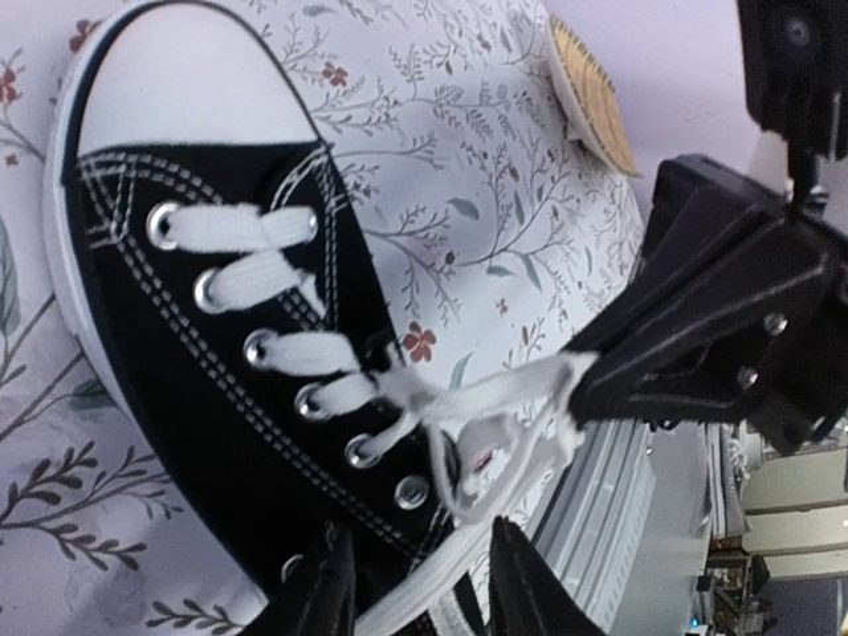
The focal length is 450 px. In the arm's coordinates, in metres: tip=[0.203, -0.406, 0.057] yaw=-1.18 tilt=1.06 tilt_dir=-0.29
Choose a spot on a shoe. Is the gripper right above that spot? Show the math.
Shoe: pixel (221, 301)
Going straight down, the gripper lands at: (370, 530)
Gap right in the picture ≈ -0.044 m
Gap up in the picture ≈ 0.050 m
Picture right, in the arm's axes = (cos(yaw), sin(yaw)) = (cos(-1.18), sin(-1.18)) = (0.381, -0.925)
Picture up, in the arm's axes = (-sin(yaw), cos(yaw)) = (0.925, 0.381)
Move = gap right × picture right + gap up × picture up = -0.044 × (0.381, -0.925) + 0.050 × (0.925, 0.381) = (0.029, 0.060) m
Goal = tip + move = (0.203, -0.406) + (0.029, 0.060) = (0.232, -0.346) m
Length of the move = √(0.029² + 0.060²) = 0.067 m
Lined up (within 0.02 m)? 0.067 ≥ 0.02, so no
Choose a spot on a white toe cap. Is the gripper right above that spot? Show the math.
White toe cap: pixel (187, 76)
Going straight down, the gripper lands at: (370, 530)
Gap right in the picture ≈ -0.066 m
Gap up in the picture ≈ 0.101 m
Picture right, in the arm's axes = (cos(yaw), sin(yaw)) = (cos(-1.18), sin(-1.18)) = (0.381, -0.925)
Picture up, in the arm's axes = (-sin(yaw), cos(yaw)) = (0.925, 0.381)
Move = gap right × picture right + gap up × picture up = -0.066 × (0.381, -0.925) + 0.101 × (0.925, 0.381) = (0.068, 0.100) m
Goal = tip + move = (0.203, -0.406) + (0.068, 0.100) = (0.271, -0.306) m
Length of the move = √(0.068² + 0.100²) = 0.121 m
Lined up (within 0.02 m)? 0.121 ≥ 0.02, so no
